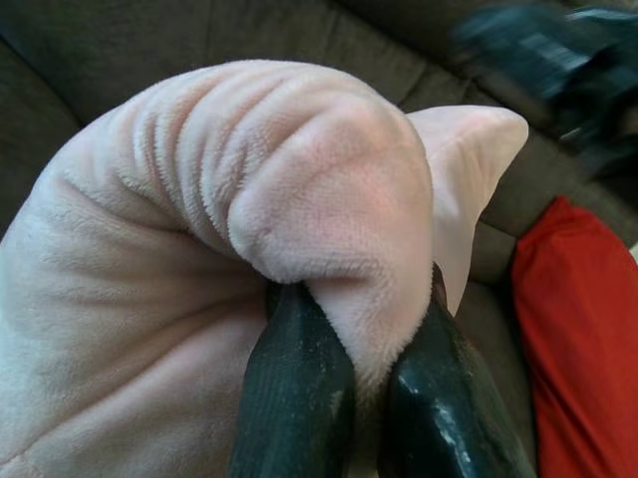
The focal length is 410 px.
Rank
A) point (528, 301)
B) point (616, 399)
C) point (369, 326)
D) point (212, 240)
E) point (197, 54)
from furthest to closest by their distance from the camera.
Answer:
1. point (528, 301)
2. point (616, 399)
3. point (197, 54)
4. point (212, 240)
5. point (369, 326)

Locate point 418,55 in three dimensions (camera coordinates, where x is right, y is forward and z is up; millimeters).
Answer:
(139, 584, 261)

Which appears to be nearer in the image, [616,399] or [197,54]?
[197,54]

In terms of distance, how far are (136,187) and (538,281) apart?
870mm

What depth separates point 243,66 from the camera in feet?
0.269

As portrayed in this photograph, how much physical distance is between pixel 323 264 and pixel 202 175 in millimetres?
29

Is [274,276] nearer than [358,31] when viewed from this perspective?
Yes

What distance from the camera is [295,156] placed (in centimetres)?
6.2

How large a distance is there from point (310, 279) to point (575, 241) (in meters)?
0.945

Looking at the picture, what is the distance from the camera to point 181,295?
0.095m

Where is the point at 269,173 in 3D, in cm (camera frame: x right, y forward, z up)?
(-0.8, 6.3, 1.0)

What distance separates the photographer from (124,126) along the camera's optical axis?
82 millimetres

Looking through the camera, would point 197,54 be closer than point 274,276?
No

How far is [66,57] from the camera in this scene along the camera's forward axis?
42.8cm

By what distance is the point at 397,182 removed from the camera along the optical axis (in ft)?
0.211

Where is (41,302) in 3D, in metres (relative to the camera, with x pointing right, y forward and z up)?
(-0.059, 0.085, -0.014)

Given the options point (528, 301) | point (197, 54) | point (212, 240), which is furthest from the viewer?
point (528, 301)

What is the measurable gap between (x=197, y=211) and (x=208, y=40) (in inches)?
18.01

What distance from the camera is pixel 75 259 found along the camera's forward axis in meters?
0.086

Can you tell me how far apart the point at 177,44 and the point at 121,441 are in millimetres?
468

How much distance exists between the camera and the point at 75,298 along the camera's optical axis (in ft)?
0.282

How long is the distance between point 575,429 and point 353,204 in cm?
74.7

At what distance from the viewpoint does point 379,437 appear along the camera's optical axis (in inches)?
2.40
